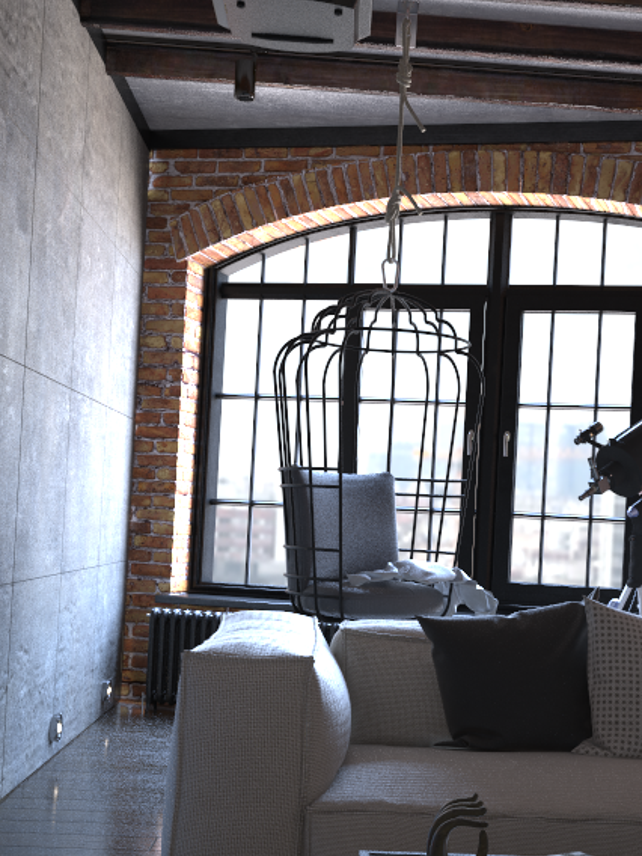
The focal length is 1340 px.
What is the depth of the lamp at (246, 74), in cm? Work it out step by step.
Endpoints: (246, 52), (244, 102)
True size ≈ 19.3 cm
Size in the image = √((246 − 244)² + (102 − 52)²) = 50 px
Distance from the camera = focal length × true size / size in the image = 1340 × 19.3 / 50 = 517.2 cm
